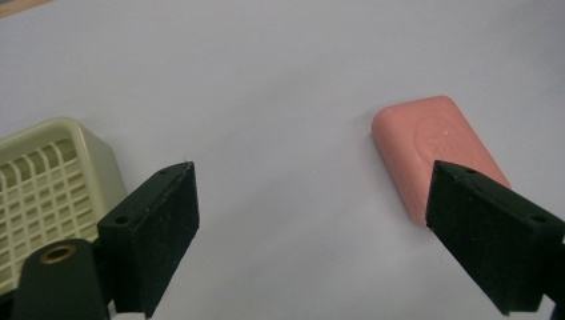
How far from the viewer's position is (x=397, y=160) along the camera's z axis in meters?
0.173

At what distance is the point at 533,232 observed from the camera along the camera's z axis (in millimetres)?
60

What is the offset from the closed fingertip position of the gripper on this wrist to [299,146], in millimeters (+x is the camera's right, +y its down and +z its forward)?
(2, -18, 92)

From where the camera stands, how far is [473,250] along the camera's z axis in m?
0.076

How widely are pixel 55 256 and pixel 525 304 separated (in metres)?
0.105

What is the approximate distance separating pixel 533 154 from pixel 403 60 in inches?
4.48

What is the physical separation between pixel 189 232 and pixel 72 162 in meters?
0.148

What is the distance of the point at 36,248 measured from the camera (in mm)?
163

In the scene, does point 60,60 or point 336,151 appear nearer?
point 336,151

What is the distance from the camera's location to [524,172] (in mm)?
188

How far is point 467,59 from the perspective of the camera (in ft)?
0.773

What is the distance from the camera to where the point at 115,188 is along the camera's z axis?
179mm

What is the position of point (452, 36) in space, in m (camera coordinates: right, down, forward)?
(0.147, -0.107, 0.248)

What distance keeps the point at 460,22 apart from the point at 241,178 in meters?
0.238

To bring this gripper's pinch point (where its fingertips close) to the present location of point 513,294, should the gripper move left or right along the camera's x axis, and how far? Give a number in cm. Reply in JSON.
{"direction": "right", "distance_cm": 4.3}

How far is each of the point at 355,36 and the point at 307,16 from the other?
0.050 m

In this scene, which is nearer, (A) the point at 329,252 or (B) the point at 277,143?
(A) the point at 329,252

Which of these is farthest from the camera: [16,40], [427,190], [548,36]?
[16,40]

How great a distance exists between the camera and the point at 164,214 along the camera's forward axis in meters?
0.076

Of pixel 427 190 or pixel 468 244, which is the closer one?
pixel 468 244

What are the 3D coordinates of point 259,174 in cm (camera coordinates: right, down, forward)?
(-1.6, 0.9, 19.6)

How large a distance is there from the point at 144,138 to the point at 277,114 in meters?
0.101

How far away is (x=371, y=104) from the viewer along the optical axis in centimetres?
21.9

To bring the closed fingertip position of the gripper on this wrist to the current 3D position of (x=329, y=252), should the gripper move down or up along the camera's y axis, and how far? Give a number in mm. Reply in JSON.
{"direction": "down", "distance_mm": 47}

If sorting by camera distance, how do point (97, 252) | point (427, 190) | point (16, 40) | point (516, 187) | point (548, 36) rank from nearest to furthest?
point (97, 252)
point (427, 190)
point (516, 187)
point (548, 36)
point (16, 40)

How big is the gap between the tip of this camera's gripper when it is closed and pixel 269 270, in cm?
8.0

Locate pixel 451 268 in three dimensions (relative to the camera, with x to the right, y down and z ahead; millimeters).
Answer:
(96, 62, 163)
